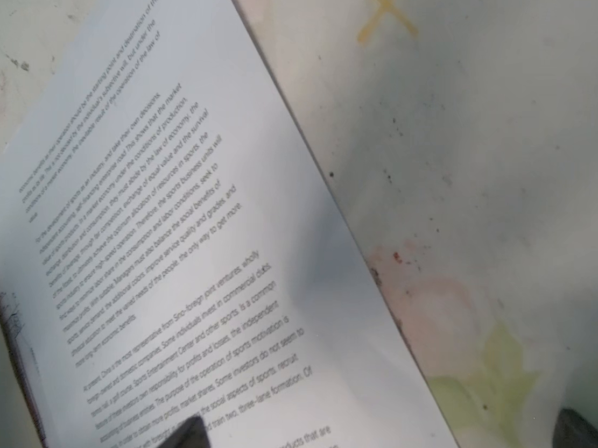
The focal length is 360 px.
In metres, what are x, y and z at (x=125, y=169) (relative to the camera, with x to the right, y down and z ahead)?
(-0.079, -0.024, 0.193)

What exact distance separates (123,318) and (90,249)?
4.1cm

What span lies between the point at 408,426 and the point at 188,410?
0.10m

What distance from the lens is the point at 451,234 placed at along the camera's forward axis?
100mm

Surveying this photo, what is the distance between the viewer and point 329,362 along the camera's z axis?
0.415ft

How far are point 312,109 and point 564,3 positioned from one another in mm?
80

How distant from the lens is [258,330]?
14.6 centimetres

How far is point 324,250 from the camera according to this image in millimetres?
127

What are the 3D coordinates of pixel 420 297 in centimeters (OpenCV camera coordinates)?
(3.8, 2.1, 10.6)

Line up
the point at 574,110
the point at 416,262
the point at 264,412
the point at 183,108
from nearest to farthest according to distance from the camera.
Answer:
the point at 574,110 < the point at 416,262 < the point at 264,412 < the point at 183,108

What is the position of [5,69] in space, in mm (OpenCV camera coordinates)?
(-170, -87, 260)

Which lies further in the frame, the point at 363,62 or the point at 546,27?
the point at 363,62

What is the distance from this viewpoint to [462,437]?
100mm

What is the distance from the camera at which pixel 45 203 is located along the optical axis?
0.24 m

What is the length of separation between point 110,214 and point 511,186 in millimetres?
184

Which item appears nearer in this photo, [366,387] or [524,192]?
[524,192]

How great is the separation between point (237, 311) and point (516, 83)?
0.12m

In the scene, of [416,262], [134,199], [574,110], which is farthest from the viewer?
[134,199]

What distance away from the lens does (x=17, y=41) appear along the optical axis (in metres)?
0.25

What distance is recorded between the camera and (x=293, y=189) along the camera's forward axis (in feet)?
0.44

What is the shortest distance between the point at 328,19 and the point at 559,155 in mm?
85

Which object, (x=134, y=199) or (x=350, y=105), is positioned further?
(x=134, y=199)

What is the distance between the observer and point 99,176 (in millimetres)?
205
